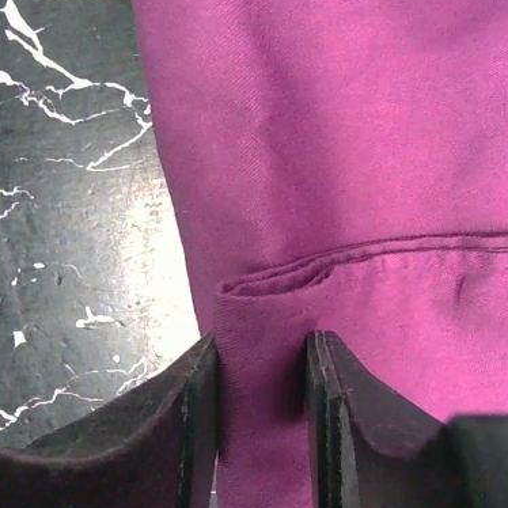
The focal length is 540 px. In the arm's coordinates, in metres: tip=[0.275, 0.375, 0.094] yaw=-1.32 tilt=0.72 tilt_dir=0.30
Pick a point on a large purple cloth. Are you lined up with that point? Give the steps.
Large purple cloth: at (448, 158)
Where the gripper would land if lowered vertically: (265, 339)
Error right in the image ≈ 0.058 m
Error up in the image ≈ 0.052 m
Image right, in the arm's axes = (cos(yaw), sin(yaw)) = (cos(-1.32), sin(-1.32)) = (0.248, -0.969)
Image up, in the arm's axes = (-sin(yaw), cos(yaw)) = (0.969, 0.248)
Move = error right × image right + error up × image up = 0.058 × (0.248, -0.969) + 0.052 × (0.969, 0.248) = (0.065, -0.043) m
Goal = tip + move = (0.275, 0.375) + (0.065, -0.043) = (0.340, 0.332) m
Distance to move = √(0.065² + (-0.043)²) = 0.078 m
Lined up (within 0.02 m)? 0.078 ≥ 0.02, so no
